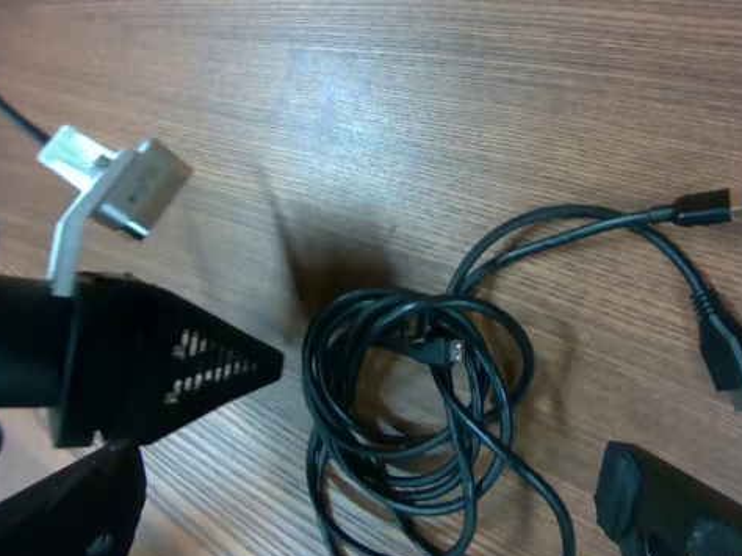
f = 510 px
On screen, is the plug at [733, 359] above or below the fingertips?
above

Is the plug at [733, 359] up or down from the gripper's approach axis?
down

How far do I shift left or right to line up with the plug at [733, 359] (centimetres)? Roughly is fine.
14 cm right

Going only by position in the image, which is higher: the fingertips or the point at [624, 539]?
the fingertips

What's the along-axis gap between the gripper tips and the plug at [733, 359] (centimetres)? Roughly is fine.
10 cm

